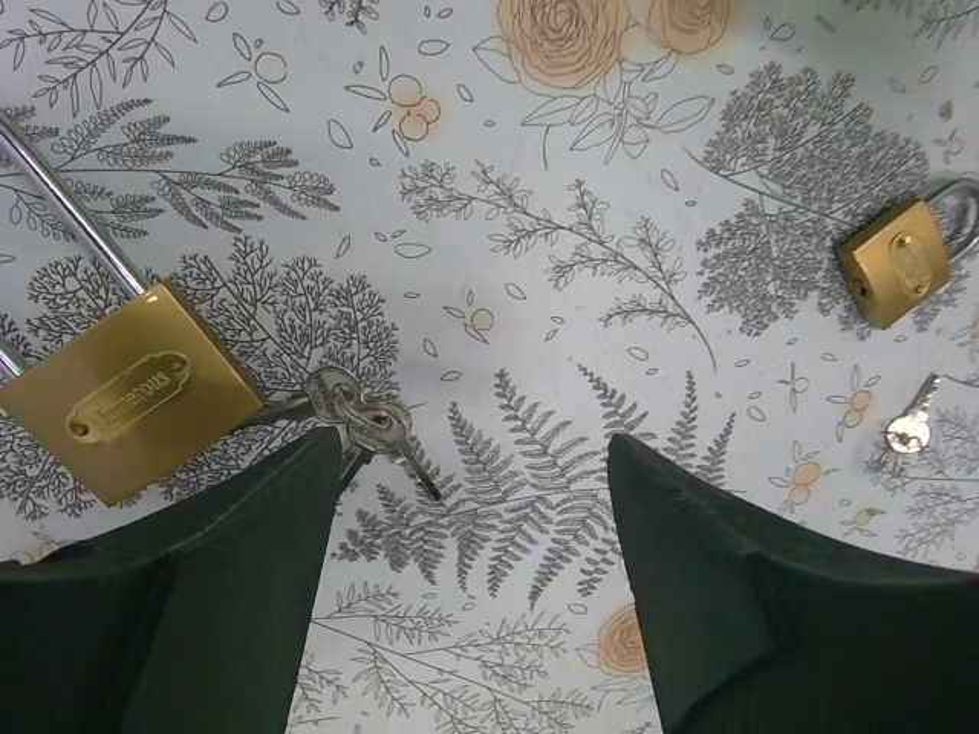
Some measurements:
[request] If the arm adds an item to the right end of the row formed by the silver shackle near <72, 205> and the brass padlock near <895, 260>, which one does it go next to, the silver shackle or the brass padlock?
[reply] the brass padlock
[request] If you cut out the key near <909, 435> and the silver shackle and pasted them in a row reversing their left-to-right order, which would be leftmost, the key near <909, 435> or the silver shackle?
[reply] the key
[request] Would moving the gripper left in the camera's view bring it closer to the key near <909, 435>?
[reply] no
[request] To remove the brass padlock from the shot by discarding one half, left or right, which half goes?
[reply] right
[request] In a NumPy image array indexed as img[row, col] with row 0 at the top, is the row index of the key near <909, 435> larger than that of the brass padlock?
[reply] yes
